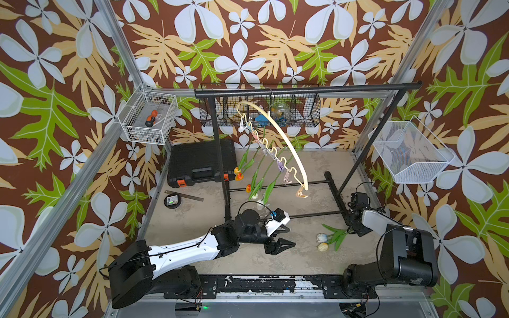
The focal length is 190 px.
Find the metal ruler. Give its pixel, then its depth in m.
(188, 197), 1.018 m
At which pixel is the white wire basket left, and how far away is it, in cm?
(148, 118), 81.8 cm
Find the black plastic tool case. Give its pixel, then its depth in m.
(192, 162), 1.068 m
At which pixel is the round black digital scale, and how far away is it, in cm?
(172, 201), 97.7 cm
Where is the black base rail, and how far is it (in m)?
(235, 286), 0.768 m
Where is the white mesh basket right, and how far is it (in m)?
(411, 154), 0.830 m
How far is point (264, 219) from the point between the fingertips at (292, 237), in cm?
14.6
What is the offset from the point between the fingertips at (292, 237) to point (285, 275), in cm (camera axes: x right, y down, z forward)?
-0.6, 19.3, 10.7
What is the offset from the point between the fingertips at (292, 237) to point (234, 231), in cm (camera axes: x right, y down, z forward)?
-19.4, -5.1, -9.4
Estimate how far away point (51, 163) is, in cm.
51.5
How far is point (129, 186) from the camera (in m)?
0.855
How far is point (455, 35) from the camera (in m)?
0.654
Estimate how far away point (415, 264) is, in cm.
44.1
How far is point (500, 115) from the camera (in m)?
0.526
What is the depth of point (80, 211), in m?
0.607
